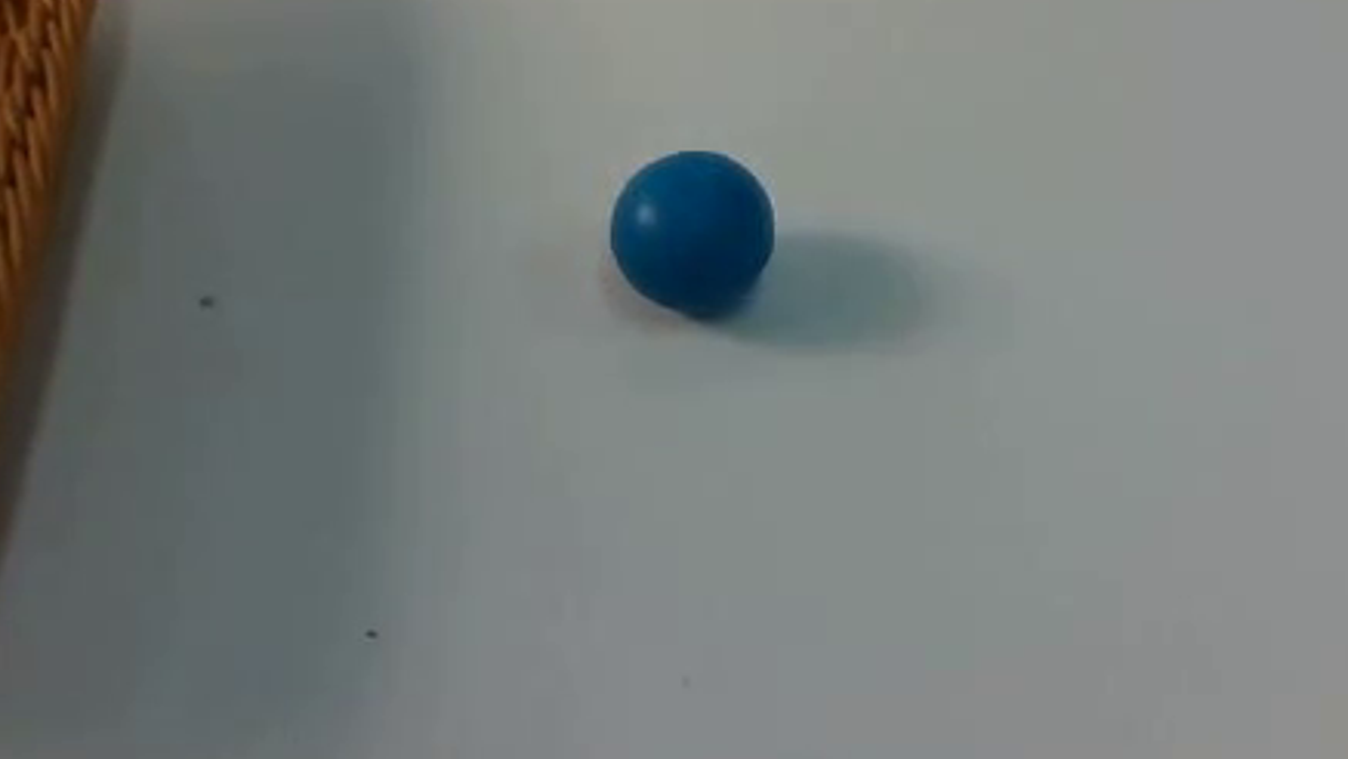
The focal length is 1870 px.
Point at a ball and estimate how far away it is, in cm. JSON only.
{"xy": [692, 229], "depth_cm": 49.0}
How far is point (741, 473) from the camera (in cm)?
48.3
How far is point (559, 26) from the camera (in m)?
0.597
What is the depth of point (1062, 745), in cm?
43.3
